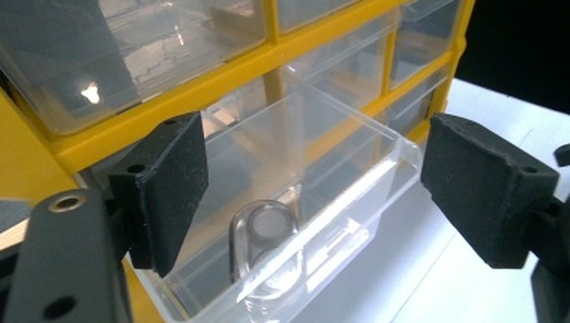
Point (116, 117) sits 6 in from the camera.
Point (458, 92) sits 20 in from the camera.
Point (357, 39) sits 9 in from the camera.
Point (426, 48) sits 12 in from the camera.
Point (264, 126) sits 8 in from the camera.
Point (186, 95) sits 6 in from the camera.
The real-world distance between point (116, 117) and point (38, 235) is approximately 4 in.
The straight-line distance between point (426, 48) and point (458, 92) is 9 in.
